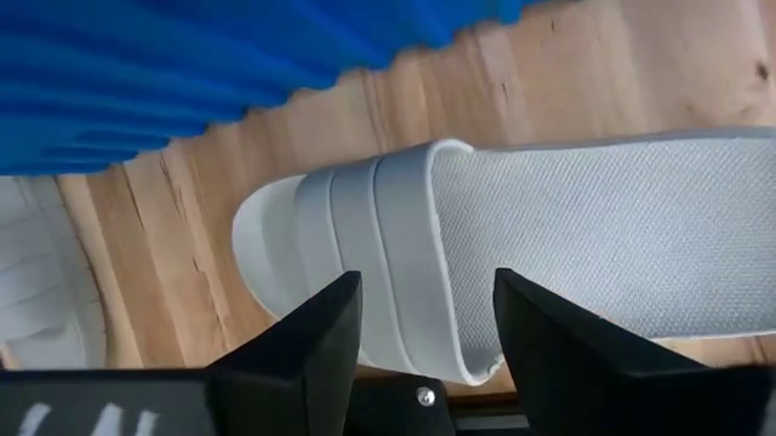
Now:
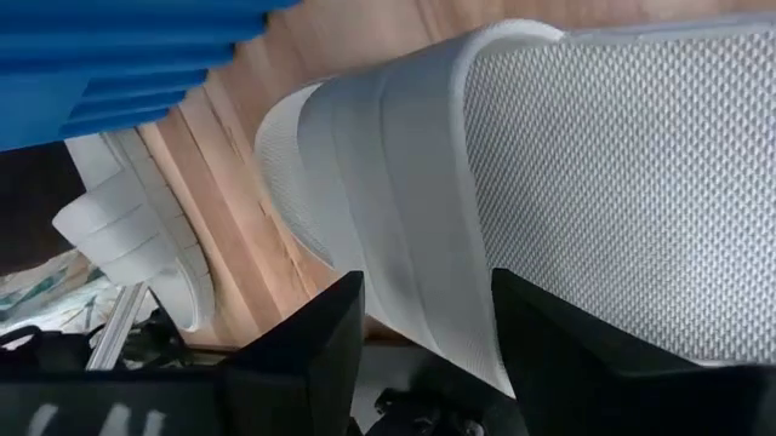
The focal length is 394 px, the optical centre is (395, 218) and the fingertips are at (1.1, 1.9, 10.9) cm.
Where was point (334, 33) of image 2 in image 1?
[306, 135]
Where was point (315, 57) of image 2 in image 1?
[288, 151]
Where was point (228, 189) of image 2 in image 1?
[159, 245]
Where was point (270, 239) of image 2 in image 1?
[199, 294]
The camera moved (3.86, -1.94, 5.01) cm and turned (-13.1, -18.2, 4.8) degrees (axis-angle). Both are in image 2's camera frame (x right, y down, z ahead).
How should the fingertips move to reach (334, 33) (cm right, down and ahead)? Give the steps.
Same point in image 1: (306, 135)
Lens distortion: small
With the camera's turn undone = (306, 135) rotated by (13.1, 18.2, -4.8) degrees = (420, 40)
Disparity in x = 420 - 334 = 86 px
Pixels from centre = 420 - 395 = 25 px
Depth = (focal length * move right - pixels from centre * move ahead) / disparity = (394 * 3.86 - 25 * 5.01) / 86 = (1520.84 - 125.25) / 86 = 1395.59 / 86 = 16.2 cm
Right of the camera = (x - centre x) * depth / focal length = (334 - 395) * 16.2 / 394 = -2.5 cm
Down from the camera = (y - centre y) * depth / focal length = (33 - 218) * 16.2 / 394 = -7.6 cm
From the fingertips = (right, down, depth) - fingertips = (-2.5, -7.6, 16.2) - (1.1, 1.9, 10.9) = (-3.6, -9.5, 5.3) cm
Would the fingertips close on that exact spot? no
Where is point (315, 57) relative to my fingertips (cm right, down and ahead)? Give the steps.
Same point in image 1: (288, 151)
Lens distortion: small
With the camera's turn undone = (288, 151) rotated by (13.1, 18.2, -4.8) degrees = (404, 61)
Disparity in x = 404 - 315 = 89 px
Pixels from centre = 404 - 395 = 9 px
Depth = (focal length * move right - pixels from centre * move ahead) / disparity = (394 * 3.86 - 9 * 5.01) / 89 = (1520.84 - 45.09) / 89 = 1475.75 / 89 = 16.6 cm
Right of the camera = (x - centre x) * depth / focal length = (315 - 395) * 16.6 / 394 = -3.4 cm
Down from the camera = (y - centre y) * depth / focal length = (57 - 218) * 16.6 / 394 = -6.8 cm
From the fingertips = (right, down, depth) - fingertips = (-3.4, -6.8, 16.6) - (1.1, 1.9, 10.9) = (-4.5, -8.7, 5.7) cm
Would the fingertips close on that exact spot? no
